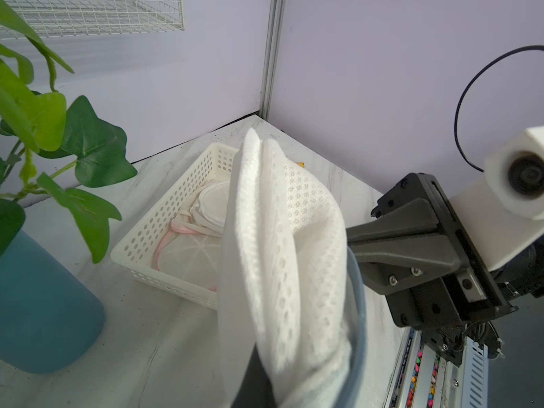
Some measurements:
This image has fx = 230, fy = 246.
the spot at pixel (218, 132) depth = 76.1 centimeters
nearer the camera, the bag at (284, 248) or the spot at pixel (156, 390) = the bag at (284, 248)
nearest pick (the spot at pixel (350, 26), the spot at pixel (34, 356)) = the spot at pixel (34, 356)
estimated depth of the spot at pixel (477, 111) = 51.7 centimeters
